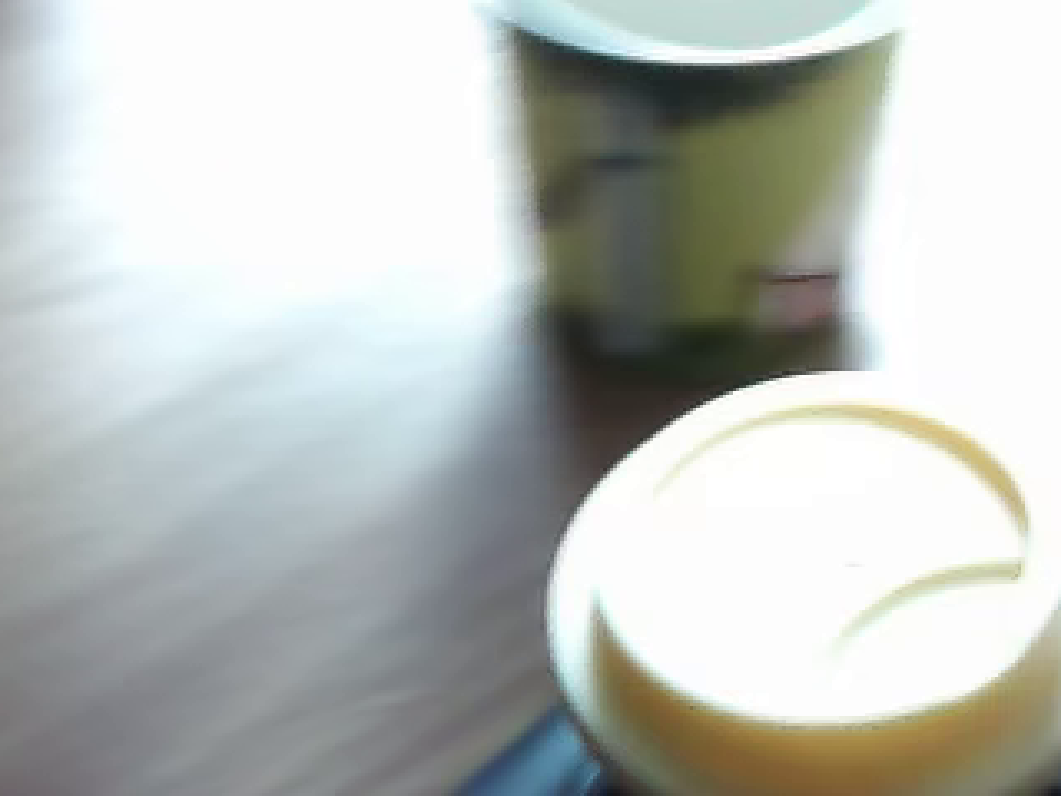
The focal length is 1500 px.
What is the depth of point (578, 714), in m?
0.091
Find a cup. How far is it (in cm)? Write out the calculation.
Position in the image: (701, 87)
Opposite edges: (518, 88), (879, 103)
Apparent size = √((879 - 518)² + (103 - 88)²) = 361 px
True size ≈ 6.3 cm
Distance = focal length · true size / apparent size = 1500 · 6.3 / 361 = 26.2 cm
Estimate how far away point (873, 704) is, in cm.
8.4
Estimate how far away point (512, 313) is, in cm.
30.6
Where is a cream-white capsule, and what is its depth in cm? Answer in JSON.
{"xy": [837, 655], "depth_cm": 8.8}
